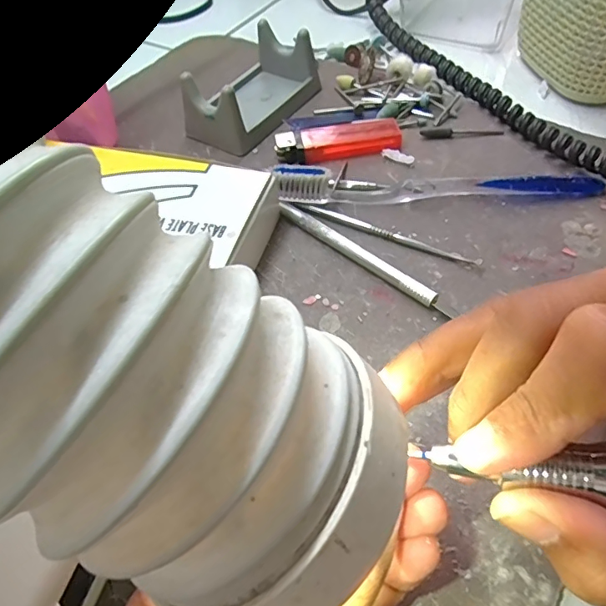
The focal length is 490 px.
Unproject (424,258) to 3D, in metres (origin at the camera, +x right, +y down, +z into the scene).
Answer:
(0.064, -0.024, 0.257)

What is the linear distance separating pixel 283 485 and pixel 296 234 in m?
0.208

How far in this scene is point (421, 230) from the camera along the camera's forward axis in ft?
0.880

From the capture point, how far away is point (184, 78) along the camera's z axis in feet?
1.018

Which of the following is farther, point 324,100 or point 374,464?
point 324,100

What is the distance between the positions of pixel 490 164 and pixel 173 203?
193 millimetres

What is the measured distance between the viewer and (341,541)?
7.9 centimetres

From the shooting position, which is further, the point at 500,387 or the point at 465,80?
the point at 465,80

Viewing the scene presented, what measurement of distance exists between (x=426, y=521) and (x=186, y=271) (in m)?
0.101

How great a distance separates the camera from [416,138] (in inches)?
12.53

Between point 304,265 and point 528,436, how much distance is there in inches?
6.49

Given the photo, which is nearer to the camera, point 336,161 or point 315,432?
point 315,432

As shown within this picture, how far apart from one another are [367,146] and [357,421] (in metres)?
0.255

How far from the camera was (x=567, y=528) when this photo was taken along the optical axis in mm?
111

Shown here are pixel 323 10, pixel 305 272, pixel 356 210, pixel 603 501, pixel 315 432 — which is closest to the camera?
pixel 315 432

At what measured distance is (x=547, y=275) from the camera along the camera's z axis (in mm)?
245

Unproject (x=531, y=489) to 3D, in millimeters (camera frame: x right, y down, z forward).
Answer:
(54, 45, 116)

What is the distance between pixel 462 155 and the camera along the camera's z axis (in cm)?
30.6

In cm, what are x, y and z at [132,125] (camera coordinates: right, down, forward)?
(-12.5, -13.0, 35.7)

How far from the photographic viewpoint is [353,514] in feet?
0.263

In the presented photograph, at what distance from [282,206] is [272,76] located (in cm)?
14.8

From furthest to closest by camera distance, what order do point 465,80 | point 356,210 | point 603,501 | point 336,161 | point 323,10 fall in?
point 323,10, point 465,80, point 336,161, point 356,210, point 603,501

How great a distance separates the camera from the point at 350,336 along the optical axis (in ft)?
0.758
